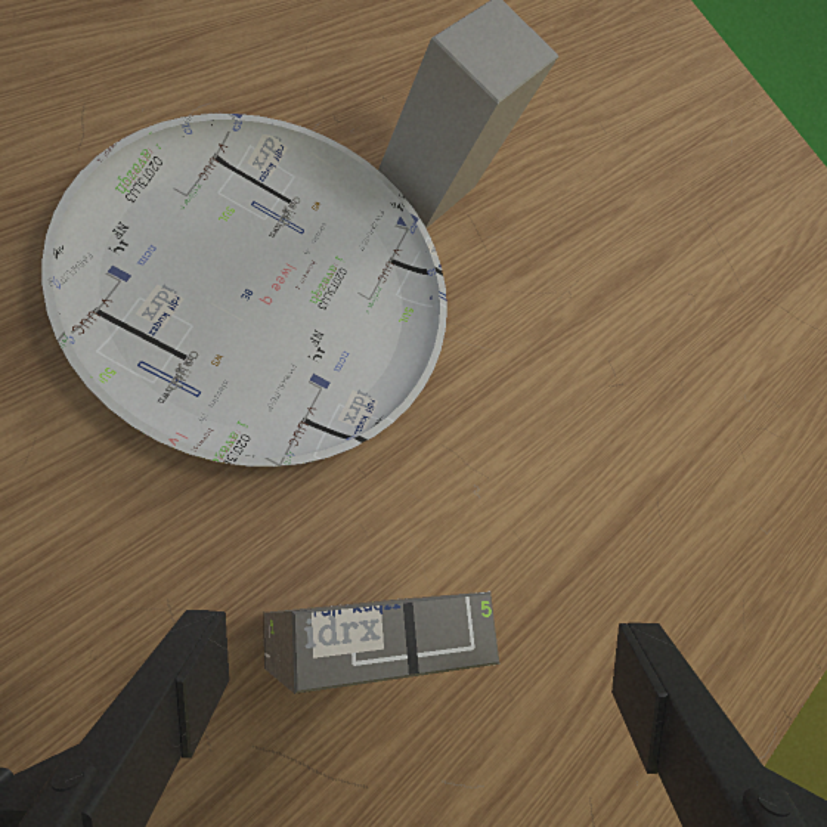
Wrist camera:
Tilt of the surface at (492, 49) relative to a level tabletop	0°
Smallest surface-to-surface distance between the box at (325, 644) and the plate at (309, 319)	6 cm
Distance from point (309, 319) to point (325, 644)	16 cm
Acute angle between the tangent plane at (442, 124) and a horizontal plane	90°
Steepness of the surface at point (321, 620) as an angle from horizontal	0°
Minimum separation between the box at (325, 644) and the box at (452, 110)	19 cm
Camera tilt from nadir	26°
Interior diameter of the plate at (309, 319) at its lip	17 cm
